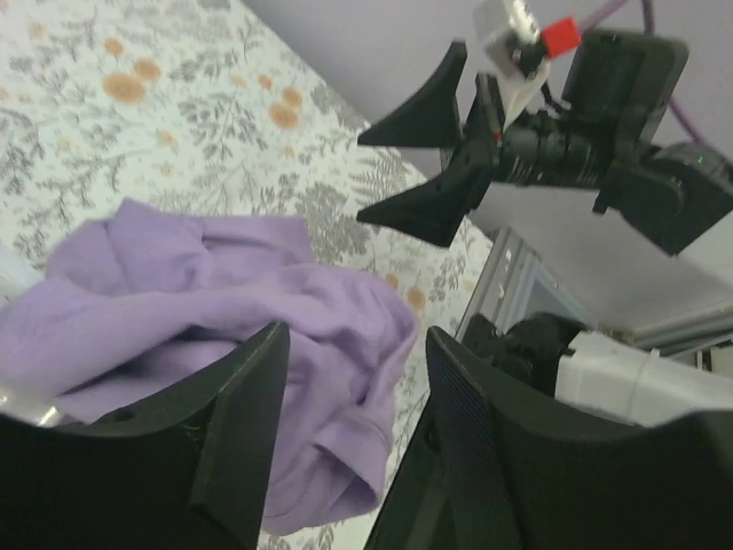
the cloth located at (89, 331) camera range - 26.8 centimeters.
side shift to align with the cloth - Left by 16.0 centimeters.
